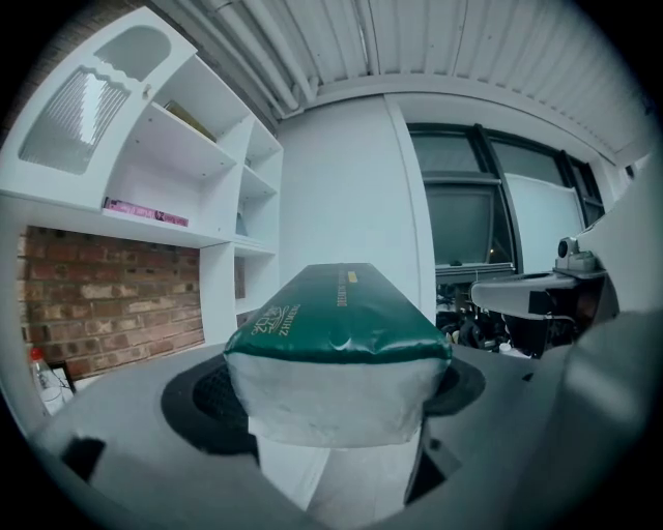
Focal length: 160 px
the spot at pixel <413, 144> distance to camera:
1.256 m
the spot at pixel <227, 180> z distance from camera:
0.511 m
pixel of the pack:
<338, 342>
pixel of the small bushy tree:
Not visible
